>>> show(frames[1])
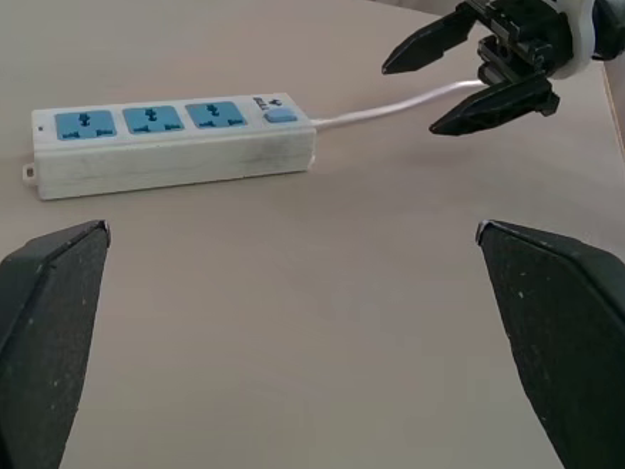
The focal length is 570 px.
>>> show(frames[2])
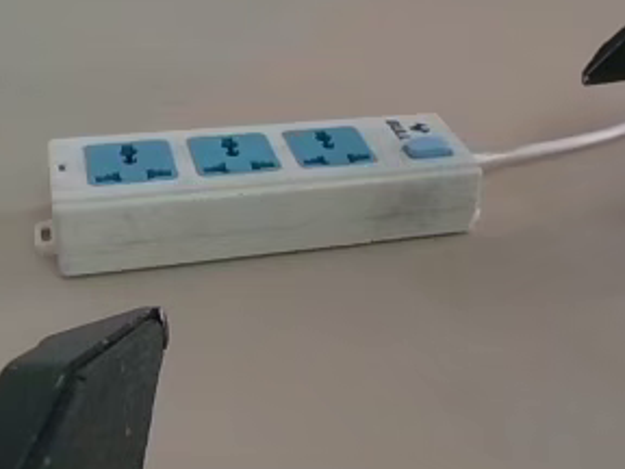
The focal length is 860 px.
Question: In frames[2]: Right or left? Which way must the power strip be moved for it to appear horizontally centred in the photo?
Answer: right

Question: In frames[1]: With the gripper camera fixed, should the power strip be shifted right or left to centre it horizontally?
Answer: right

